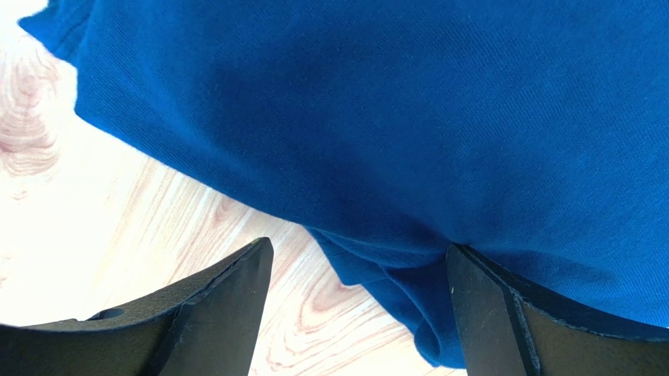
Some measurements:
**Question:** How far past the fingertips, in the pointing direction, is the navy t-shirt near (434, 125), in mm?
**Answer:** 24 mm

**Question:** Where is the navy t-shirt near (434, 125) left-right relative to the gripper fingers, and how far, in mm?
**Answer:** right 27 mm

